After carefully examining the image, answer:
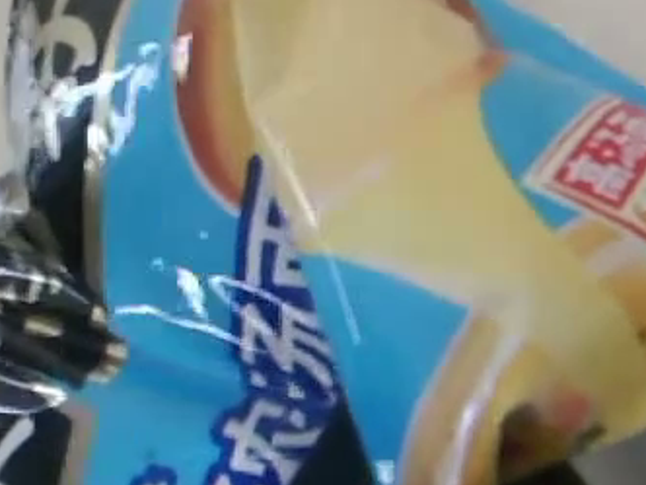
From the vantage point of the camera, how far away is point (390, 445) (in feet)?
0.345

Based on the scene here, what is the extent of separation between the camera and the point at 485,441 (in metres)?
0.101

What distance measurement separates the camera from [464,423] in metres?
0.101

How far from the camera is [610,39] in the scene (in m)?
0.160
